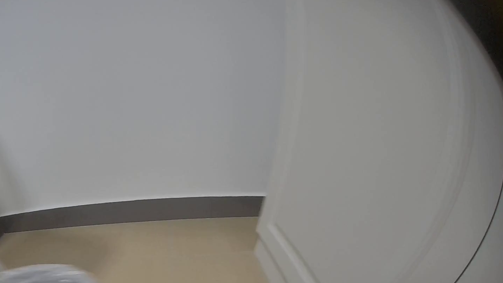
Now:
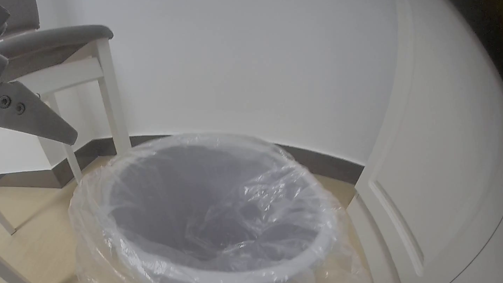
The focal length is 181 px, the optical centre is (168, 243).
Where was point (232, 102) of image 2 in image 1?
[118, 165]
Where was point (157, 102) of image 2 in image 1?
[46, 176]
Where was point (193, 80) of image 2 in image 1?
[75, 149]
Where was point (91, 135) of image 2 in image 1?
out of view
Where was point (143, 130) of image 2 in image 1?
[40, 204]
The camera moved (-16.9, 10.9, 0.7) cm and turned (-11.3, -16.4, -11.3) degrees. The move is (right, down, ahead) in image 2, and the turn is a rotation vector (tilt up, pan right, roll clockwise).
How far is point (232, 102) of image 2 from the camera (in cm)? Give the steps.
Same point in image 1: (118, 165)
Lens distortion: too large to triangulate
Estimated depth: about 50.8 cm
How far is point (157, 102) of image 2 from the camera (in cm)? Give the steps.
Same point in image 1: (46, 176)
Lens distortion: too large to triangulate
Estimated depth: about 58.1 cm
